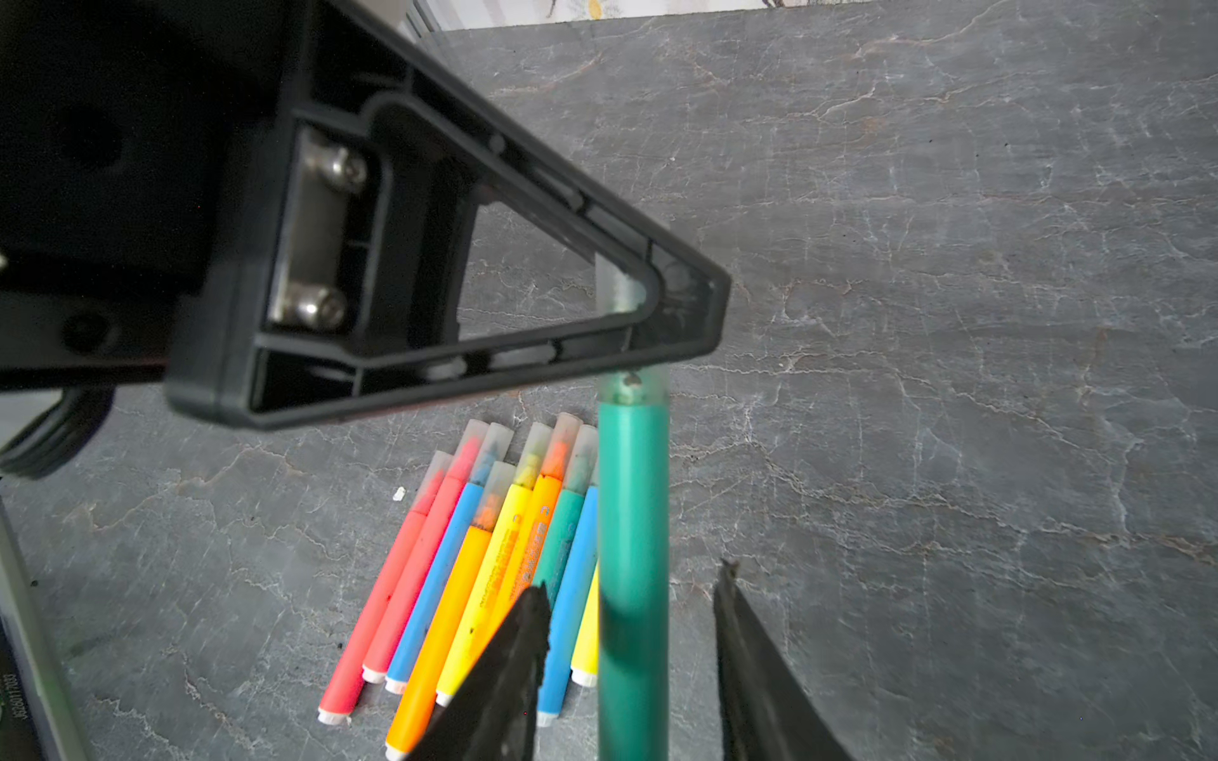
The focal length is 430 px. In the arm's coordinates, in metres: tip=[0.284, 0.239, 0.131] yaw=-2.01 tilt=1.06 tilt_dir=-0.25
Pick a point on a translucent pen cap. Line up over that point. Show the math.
Translucent pen cap: at (539, 434)
Spot straight below the gripper: (619, 610)
Offset right in the picture ~ -0.084 m
Offset up in the picture ~ 0.095 m
Picture right, in the arm's axes = (cos(yaw), sin(yaw)) = (cos(-2.01), sin(-2.01)) = (-0.425, -0.905)
Picture up, in the arm's axes = (-sin(yaw), cos(yaw)) = (0.905, -0.425)
Move = offset right * picture right + offset up * picture up = -0.084 * (-0.425, -0.905) + 0.095 * (0.905, -0.425) = (0.122, 0.036) m
Goal = tip + move = (0.284, 0.239) + (0.122, 0.036) = (0.406, 0.275) m
Length of the move = sqrt(0.122**2 + 0.036**2) = 0.127 m
Already lined up (within 0.02 m)? 0.127 >= 0.02, so no
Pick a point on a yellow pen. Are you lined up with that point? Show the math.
Yellow pen: at (458, 651)
Spot straight below the gripper: (619, 610)
Offset right in the picture ~ -0.117 m
Offset up in the picture ~ -0.005 m
Picture right, in the arm's axes = (cos(yaw), sin(yaw)) = (cos(-2.01), sin(-2.01)) = (-0.425, -0.905)
Picture up, in the arm's axes = (-sin(yaw), cos(yaw)) = (0.905, -0.425)
Move = offset right * picture right + offset up * picture up = -0.117 * (-0.425, -0.905) + (-0.005) * (0.905, -0.425) = (0.045, 0.108) m
Goal = tip + move = (0.284, 0.239) + (0.045, 0.108) = (0.329, 0.347) m
Length of the move = sqrt(0.045**2 + 0.108**2) = 0.117 m
Lined up (within 0.02 m)? 0.117 >= 0.02, so no
